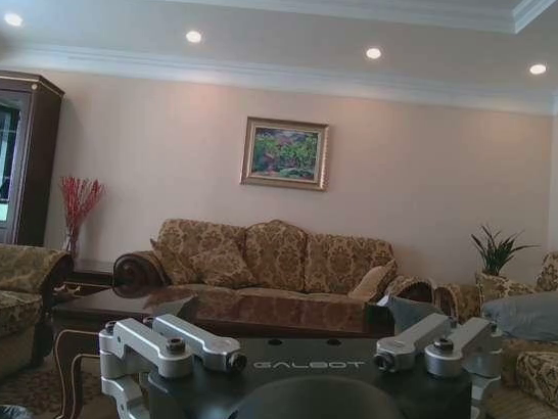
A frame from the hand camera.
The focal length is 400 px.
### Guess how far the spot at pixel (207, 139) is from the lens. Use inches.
151.0 in.

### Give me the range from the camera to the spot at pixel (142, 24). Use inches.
129.5 in.

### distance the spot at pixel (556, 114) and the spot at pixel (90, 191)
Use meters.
4.533 m.

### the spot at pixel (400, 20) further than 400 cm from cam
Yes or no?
No.

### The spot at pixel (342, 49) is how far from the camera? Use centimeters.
343.7 cm.

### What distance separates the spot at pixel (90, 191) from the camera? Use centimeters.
369.2 cm.

